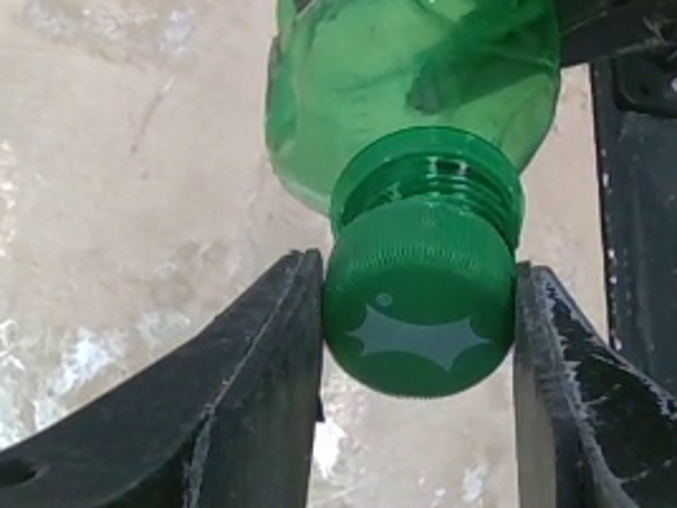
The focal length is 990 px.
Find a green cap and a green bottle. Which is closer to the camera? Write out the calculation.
Green cap: at (418, 314), depth ≈ 14.1 cm
Green bottle: at (418, 74), depth ≈ 18.2 cm
Depths: 14.1 < 18.2
Closer to the camera: green cap
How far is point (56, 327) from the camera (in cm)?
39.2
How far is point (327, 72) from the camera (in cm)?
18.7
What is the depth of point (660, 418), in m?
0.088
